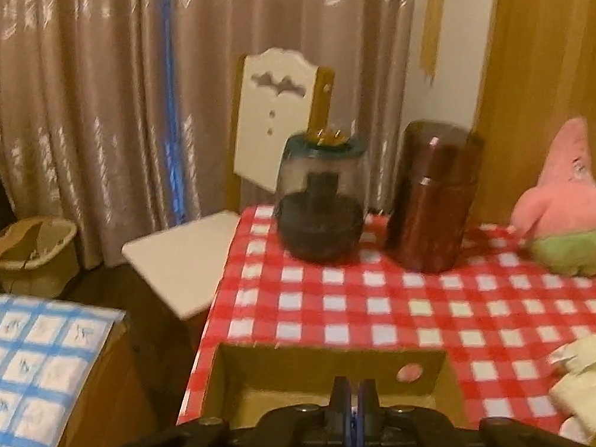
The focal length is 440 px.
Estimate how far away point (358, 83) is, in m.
1.365
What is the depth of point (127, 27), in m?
1.181
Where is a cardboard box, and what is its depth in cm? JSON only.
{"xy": [263, 373], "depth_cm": 39.7}
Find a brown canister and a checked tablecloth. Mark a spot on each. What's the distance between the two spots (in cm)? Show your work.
Brown canister: pixel (432, 195), depth ≈ 55.8 cm
Checked tablecloth: pixel (488, 308), depth ≈ 56.2 cm
Difference in the image plane ≈ 16.4 cm
Depth difference = 56.2 - 55.8 = 0.4 cm
Total distance = √(difference in the image plane² + depth difference²) = √(16.4² + 0.4²) = 16.4 cm
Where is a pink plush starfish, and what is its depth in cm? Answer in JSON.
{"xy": [571, 201], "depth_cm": 58.2}
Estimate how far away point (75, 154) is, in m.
1.439
